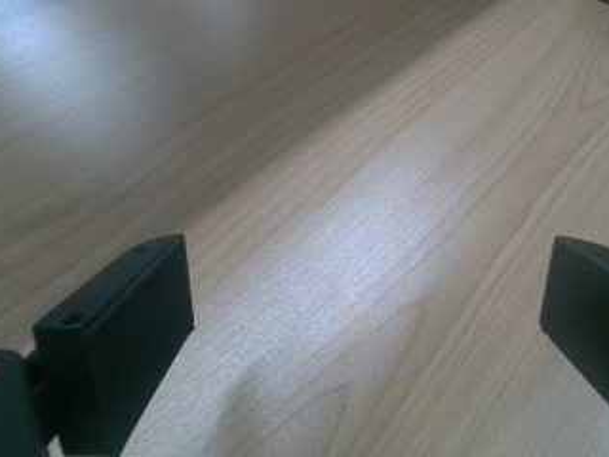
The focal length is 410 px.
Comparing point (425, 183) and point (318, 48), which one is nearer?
point (425, 183)

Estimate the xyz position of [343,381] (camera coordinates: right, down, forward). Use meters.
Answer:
(0.012, 0.048, 0.128)

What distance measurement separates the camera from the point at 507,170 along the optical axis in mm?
174

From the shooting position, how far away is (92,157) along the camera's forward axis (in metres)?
0.185

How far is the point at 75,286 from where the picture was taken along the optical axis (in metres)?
0.150

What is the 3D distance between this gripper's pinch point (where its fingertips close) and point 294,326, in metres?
0.041

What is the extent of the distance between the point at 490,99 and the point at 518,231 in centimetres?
7.9

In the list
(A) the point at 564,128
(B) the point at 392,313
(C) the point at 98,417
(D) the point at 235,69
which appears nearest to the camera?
(C) the point at 98,417

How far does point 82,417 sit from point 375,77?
195 millimetres

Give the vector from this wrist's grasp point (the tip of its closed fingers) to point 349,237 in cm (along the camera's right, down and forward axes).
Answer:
(0.0, -0.4, 4.5)

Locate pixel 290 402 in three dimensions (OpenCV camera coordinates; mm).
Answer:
(-4, 53, 125)

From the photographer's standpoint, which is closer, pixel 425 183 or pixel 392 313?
pixel 392 313

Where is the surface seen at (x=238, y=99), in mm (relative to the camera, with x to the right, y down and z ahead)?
(-32, -63, 204)

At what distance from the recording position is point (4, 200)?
172mm

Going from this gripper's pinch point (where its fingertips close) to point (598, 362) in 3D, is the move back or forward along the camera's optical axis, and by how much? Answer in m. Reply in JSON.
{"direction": "back", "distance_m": 0.038}

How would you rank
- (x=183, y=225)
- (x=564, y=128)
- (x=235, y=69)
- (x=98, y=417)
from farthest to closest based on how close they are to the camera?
(x=235, y=69), (x=564, y=128), (x=183, y=225), (x=98, y=417)

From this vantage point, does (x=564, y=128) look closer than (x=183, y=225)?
No

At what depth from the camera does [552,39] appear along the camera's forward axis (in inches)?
9.02

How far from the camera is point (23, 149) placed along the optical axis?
0.189 meters

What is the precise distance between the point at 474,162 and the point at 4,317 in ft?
0.615

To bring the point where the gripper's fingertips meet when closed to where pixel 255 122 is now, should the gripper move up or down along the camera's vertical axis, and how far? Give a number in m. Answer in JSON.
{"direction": "up", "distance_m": 0.057}

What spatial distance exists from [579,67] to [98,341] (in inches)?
10.10

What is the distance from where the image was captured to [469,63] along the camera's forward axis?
21.7 centimetres

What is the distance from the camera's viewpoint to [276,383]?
12.8cm

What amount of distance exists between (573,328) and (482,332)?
5.4 centimetres

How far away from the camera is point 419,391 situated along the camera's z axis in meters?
0.125

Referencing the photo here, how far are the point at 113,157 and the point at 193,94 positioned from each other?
5.1 cm
